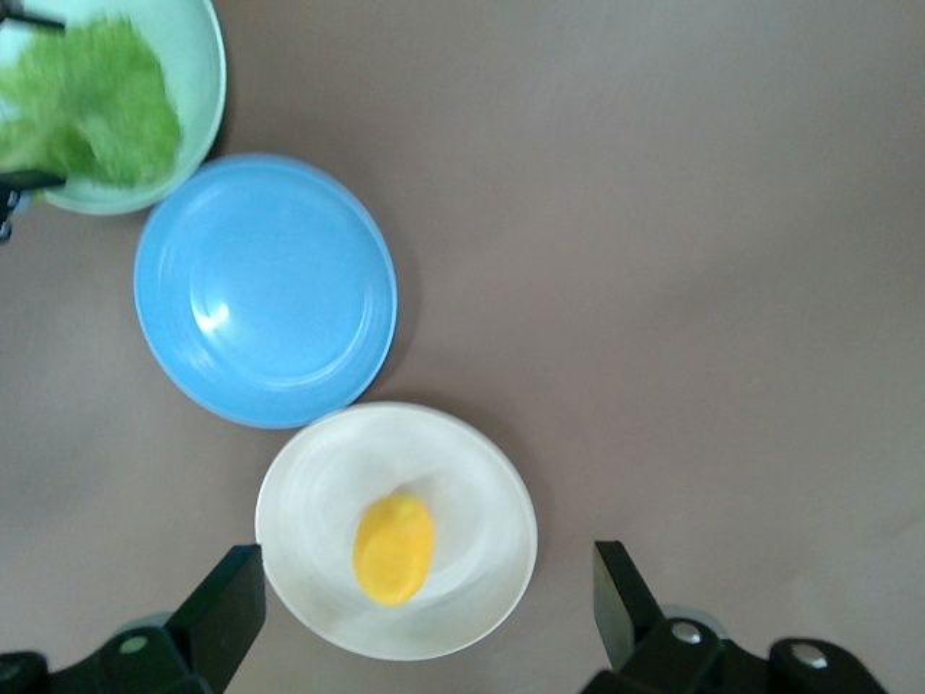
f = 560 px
- I need to know whether the plate at (364, 451) is less than 50cm from the hand's fingertips.
- yes
- How far ahead of your fingertips is the lettuce, counting only the way the gripper faces? Tell me briefly.
- Estimated 22.6cm.
- In image terms, is the yellow lemon left of the end effector?
- yes
- To have my jaws aim straight at the lettuce, which way in my camera view: up or down? Answer in a sentence.
- That's a move up.
- Along the approach direction, how far must the gripper still advance to reach the yellow lemon? Tell me briefly.
- Around 23.3cm forward.
- Is the lettuce located at the right of the gripper, in this picture?
- no
